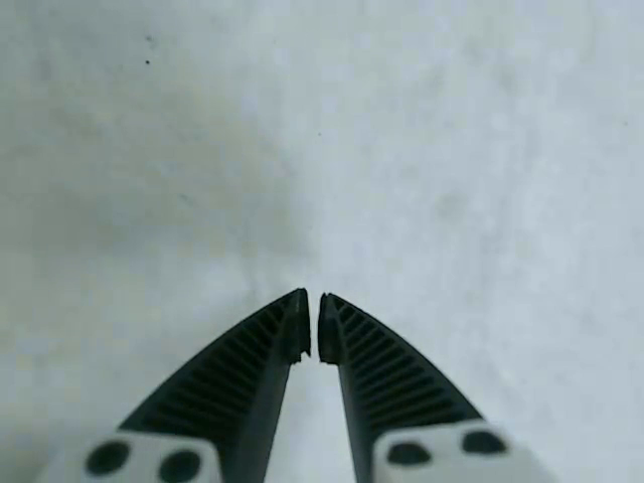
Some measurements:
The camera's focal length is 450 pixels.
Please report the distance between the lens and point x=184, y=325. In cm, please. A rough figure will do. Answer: 15 cm
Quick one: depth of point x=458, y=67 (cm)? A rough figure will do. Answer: 12 cm
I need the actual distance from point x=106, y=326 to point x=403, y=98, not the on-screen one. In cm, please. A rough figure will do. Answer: 12 cm
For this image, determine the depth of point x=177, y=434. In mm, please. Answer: 80 mm
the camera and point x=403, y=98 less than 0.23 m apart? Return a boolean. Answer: True
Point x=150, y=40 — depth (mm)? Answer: 120 mm
